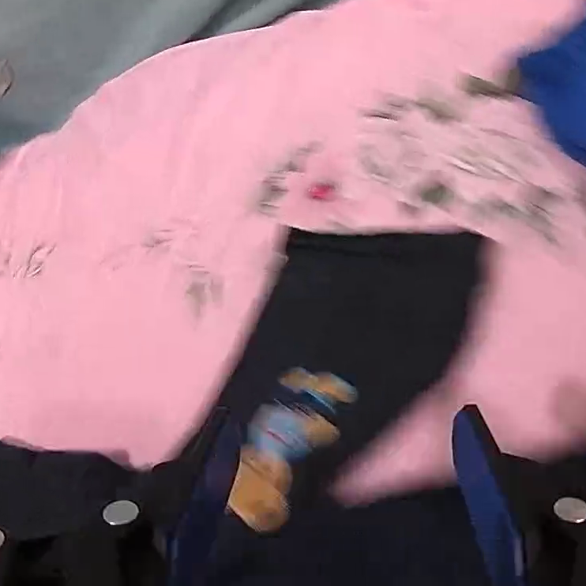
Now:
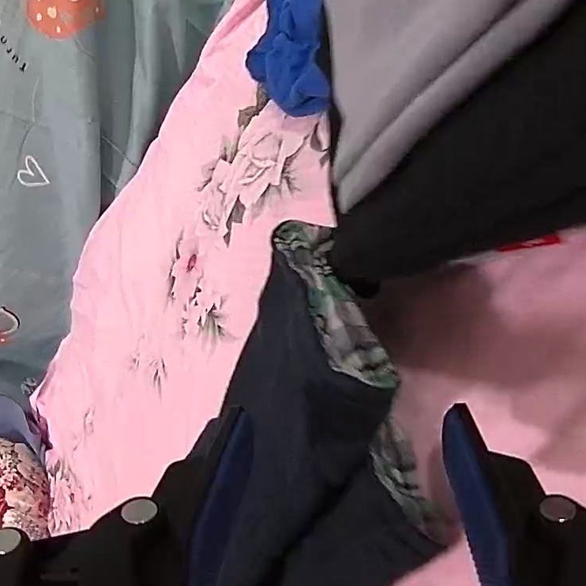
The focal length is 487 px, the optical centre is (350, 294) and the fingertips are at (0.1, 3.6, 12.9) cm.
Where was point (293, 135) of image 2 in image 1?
[552, 168]
